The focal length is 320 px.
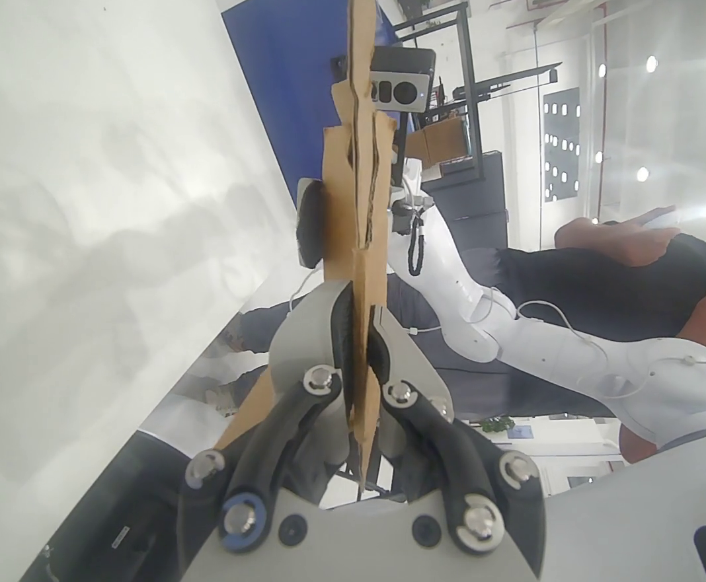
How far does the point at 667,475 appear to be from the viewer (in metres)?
0.267

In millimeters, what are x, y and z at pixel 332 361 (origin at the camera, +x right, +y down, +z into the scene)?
(-6, 22, 100)

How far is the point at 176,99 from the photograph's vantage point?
38.5 cm

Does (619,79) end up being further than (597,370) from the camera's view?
Yes

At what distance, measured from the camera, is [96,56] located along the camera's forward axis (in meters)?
0.293

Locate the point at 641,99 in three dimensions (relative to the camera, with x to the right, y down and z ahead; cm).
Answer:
(466.6, -313.0, 480.3)

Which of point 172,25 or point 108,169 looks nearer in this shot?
point 108,169

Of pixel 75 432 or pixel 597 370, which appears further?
pixel 597 370

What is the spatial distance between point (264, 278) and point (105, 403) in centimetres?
27.9

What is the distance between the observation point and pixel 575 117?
212.08 inches

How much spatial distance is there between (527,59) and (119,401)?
779.9 cm

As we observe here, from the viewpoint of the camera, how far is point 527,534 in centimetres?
5.7

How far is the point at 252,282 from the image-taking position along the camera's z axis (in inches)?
18.49

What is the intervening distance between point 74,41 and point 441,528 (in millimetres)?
436

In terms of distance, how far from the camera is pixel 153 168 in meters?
0.341

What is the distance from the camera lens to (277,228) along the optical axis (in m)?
0.557

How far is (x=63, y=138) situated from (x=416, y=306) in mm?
681

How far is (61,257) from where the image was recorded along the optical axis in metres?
0.245

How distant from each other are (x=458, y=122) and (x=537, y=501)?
76.2 centimetres

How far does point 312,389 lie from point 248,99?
1.908ft

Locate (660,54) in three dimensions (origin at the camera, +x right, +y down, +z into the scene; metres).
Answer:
(4.643, -3.615, 4.353)

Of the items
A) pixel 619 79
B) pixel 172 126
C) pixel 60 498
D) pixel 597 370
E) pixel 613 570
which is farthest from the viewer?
pixel 619 79

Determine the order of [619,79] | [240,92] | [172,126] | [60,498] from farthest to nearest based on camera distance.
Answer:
1. [619,79]
2. [240,92]
3. [172,126]
4. [60,498]
